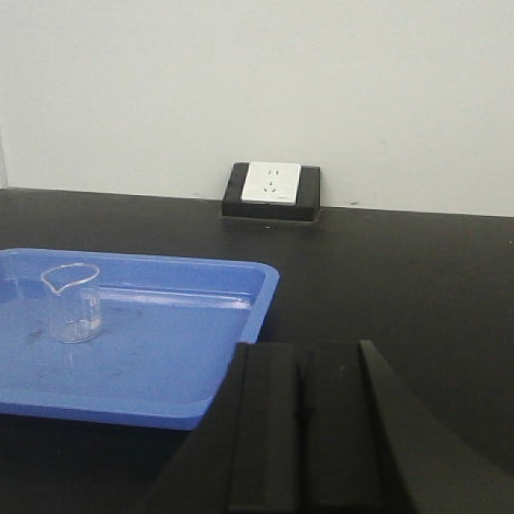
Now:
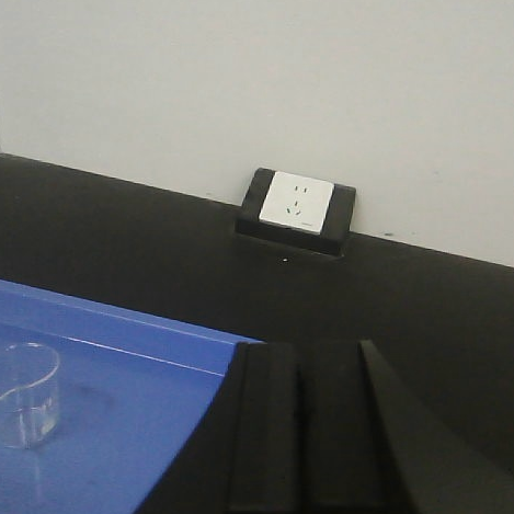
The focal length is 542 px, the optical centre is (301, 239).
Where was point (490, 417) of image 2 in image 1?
[445, 295]
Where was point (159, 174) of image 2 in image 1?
[150, 184]
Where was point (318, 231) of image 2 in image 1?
[293, 202]
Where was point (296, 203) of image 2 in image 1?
[271, 183]
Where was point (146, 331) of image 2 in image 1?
[160, 267]
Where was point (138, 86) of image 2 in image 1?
[124, 109]
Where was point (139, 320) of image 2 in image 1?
[154, 259]
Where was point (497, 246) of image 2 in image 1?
[445, 197]
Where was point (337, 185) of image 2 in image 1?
[303, 166]
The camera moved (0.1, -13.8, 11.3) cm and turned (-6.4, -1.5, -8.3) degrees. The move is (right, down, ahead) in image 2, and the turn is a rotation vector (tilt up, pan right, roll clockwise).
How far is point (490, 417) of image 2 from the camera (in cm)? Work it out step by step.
Same point in image 1: (445, 295)
Lens distortion: small
With the camera's turn undone = (445, 295) rotated by (6.4, 1.5, 8.3) degrees = (454, 256)
Parallax in y = 256 - 417 = -161 px
Pixels from centre = 256 - 239 = 17 px
Depth = (focal length × move down - pixels from centre × move ahead) / parallax = (542 × (-13.8) - 17 × 11.3) / (-161) = (-7479.6 - 192.1) / (-161) = -7671.7 / (-161) = 47.7 cm
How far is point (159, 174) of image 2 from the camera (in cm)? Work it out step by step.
Same point in image 1: (150, 184)
Lens distortion: small
With the camera's turn undone = (150, 184) rotated by (6.4, 1.5, 8.3) degrees = (176, 102)
Parallax in y = 102 - 174 = -72 px
Pixels from centre = 102 - 239 = -137 px
Depth = (focal length × move down - pixels from centre × move ahead) / parallax = (542 × (-13.8) - (-137) × 11.3) / (-72) = (-7479.6 - (-1548.1)) / (-72) = -5931.5 / (-72) = 82.4 cm
